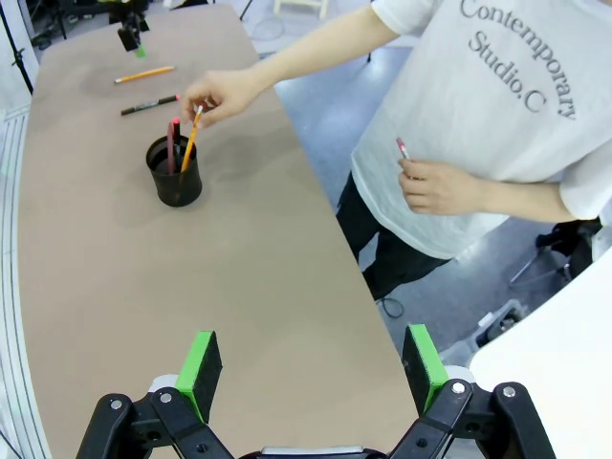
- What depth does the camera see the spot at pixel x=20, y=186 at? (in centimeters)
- In this image, the depth of the spot at pixel x=20, y=186 is roughly 53.6 cm.
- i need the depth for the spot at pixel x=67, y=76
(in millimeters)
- Looking through the camera, the spot at pixel x=67, y=76 is about 671 mm away.
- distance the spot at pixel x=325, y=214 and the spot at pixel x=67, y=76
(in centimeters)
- A string stretched from the spot at pixel x=325, y=214 to the spot at pixel x=67, y=76 would measure 75.1 cm.
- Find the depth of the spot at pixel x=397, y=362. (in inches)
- The spot at pixel x=397, y=362 lies at roughly 20.7 in from the camera.
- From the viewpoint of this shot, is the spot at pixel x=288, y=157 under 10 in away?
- no
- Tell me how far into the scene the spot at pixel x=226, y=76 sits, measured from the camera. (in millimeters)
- In camera coordinates, the spot at pixel x=226, y=76 has a depth of 505 mm.
